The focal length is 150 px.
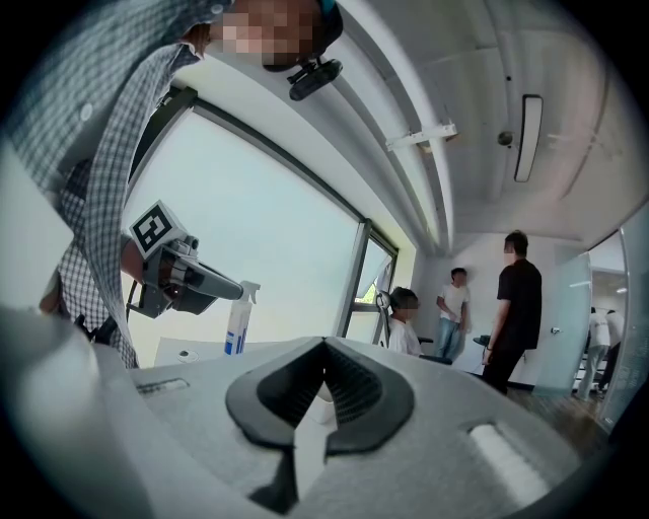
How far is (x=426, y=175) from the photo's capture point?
3.314ft

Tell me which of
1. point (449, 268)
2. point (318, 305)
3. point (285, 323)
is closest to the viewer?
point (285, 323)

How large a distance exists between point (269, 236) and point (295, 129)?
0.641 metres

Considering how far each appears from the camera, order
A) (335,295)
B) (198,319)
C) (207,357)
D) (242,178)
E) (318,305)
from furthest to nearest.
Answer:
(335,295) → (318,305) → (242,178) → (198,319) → (207,357)

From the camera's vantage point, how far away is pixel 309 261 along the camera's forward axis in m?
1.179

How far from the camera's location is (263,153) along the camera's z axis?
822 mm

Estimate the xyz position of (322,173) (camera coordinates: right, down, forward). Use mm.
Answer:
(-20, -607, 1000)

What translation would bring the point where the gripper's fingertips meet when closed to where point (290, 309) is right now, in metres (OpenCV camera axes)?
(-0.253, 0.317, 0.980)

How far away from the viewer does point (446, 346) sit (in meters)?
1.859

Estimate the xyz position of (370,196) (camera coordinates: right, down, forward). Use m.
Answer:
(0.346, -0.491, 1.108)

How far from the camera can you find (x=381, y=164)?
104.6 cm

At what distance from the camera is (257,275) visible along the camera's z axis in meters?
0.898

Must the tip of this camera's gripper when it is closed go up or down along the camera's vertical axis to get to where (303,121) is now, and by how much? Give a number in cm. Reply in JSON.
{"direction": "up", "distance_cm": 73.6}

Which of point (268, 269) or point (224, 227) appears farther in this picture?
point (268, 269)

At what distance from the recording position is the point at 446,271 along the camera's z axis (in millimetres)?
2364

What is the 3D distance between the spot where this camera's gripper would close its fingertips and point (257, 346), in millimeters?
552

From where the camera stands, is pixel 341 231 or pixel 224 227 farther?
pixel 341 231

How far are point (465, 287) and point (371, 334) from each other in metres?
1.799

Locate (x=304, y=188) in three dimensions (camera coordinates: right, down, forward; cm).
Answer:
(-15.7, -53.6, 107.7)

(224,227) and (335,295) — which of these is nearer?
(224,227)

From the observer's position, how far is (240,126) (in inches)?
24.77

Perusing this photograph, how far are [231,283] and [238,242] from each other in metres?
0.718

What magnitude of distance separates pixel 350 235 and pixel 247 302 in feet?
4.053

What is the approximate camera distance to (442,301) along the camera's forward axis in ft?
7.117

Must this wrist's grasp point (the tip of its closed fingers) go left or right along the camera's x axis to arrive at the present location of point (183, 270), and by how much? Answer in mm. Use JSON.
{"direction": "left", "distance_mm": 192}

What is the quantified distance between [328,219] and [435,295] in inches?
96.32

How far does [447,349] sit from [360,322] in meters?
1.608
